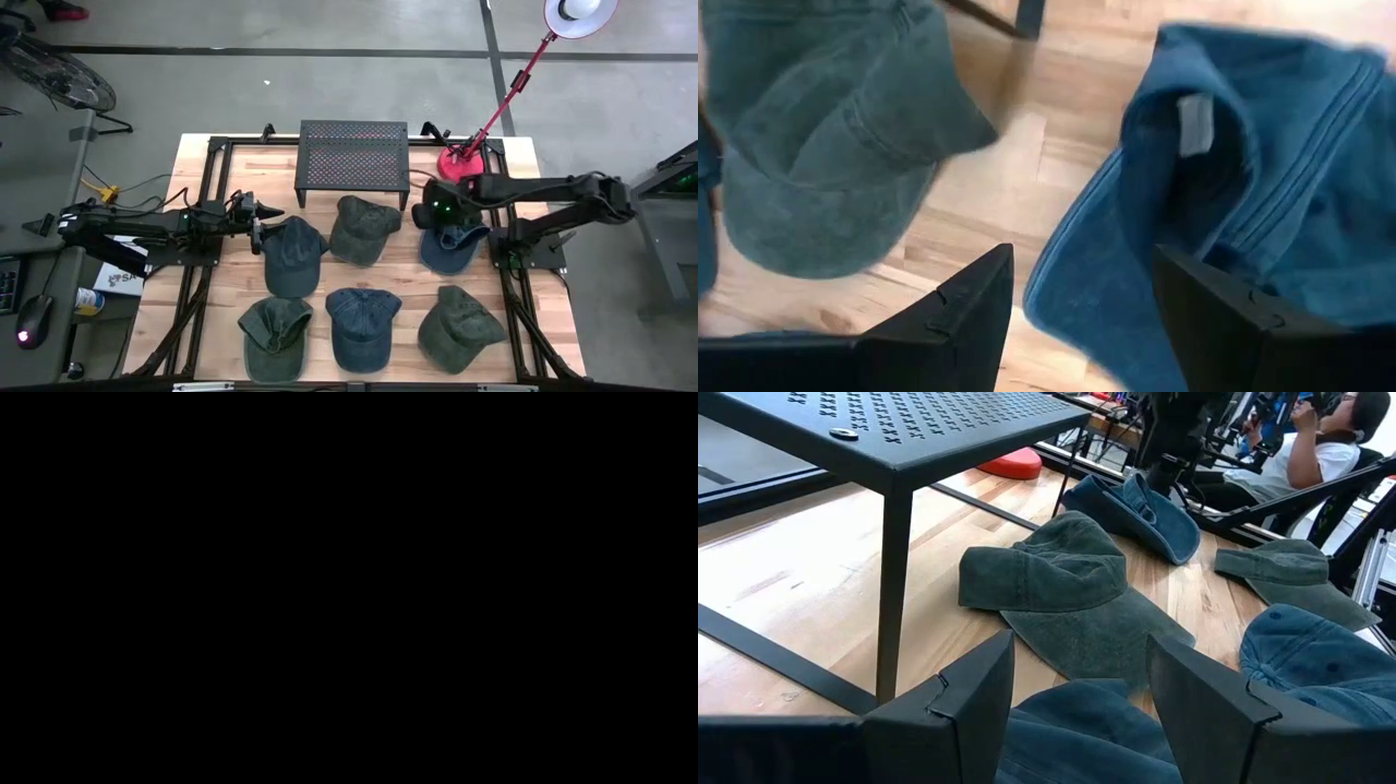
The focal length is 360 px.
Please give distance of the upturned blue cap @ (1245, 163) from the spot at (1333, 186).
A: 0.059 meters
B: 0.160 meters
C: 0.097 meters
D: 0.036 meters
A
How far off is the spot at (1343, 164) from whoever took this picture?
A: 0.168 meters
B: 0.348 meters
A
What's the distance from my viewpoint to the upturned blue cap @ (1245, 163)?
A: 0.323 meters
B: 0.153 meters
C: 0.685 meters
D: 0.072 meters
B
